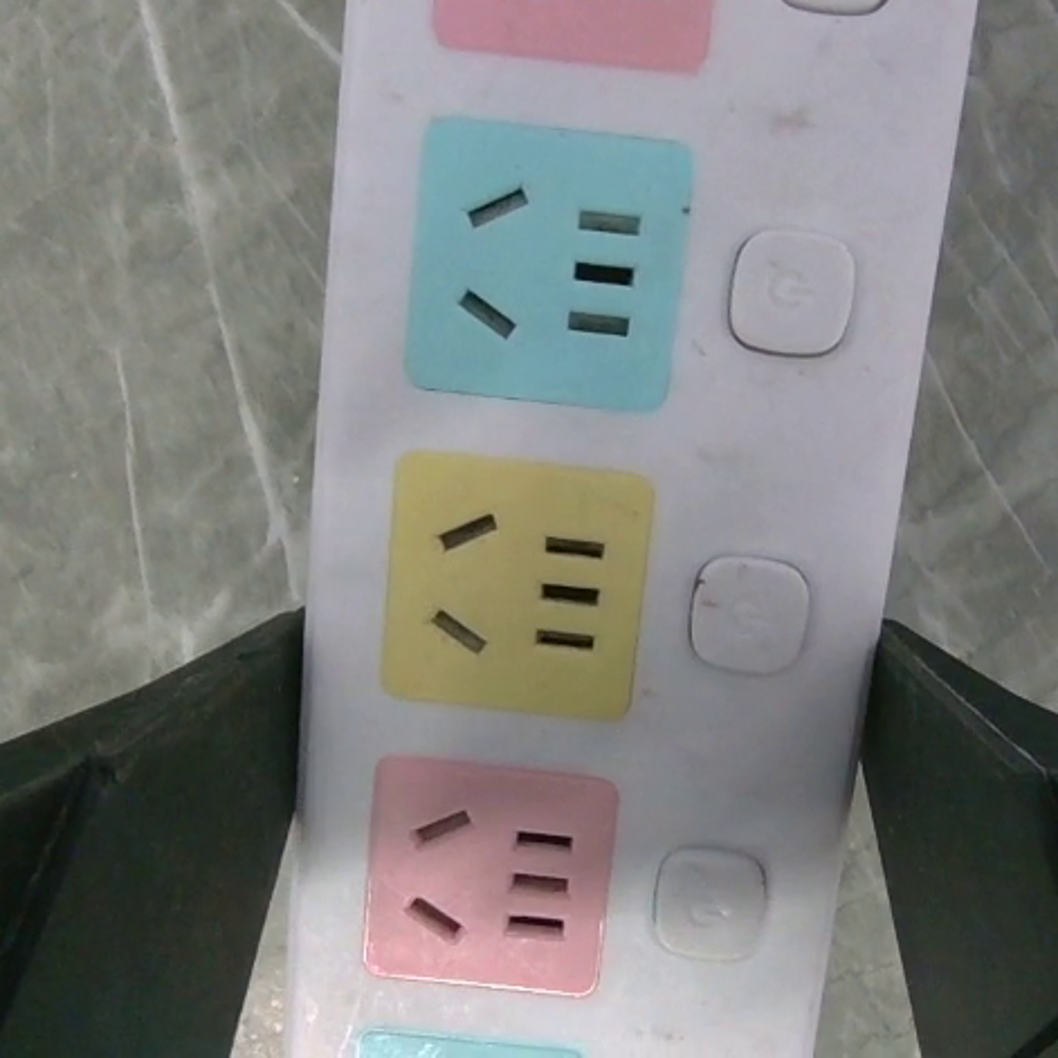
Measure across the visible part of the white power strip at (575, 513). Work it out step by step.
Physical size ≈ 7.6 cm
Edges: (315, 496), (893, 536)
Apparent size = √((893 − 315)² + (536 − 496)²) = 579 px
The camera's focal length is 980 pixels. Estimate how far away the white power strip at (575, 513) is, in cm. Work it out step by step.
Depth = focal length × physical size / apparent size = 980 × 7.6 / 579 = 12.9 cm
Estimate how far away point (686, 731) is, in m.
0.132
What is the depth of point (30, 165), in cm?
15.2
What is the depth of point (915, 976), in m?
0.111
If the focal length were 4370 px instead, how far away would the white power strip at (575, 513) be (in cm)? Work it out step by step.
Depth = focal length × physical size / apparent size = 4370 × 7.6 / 579 = 57.4 cm
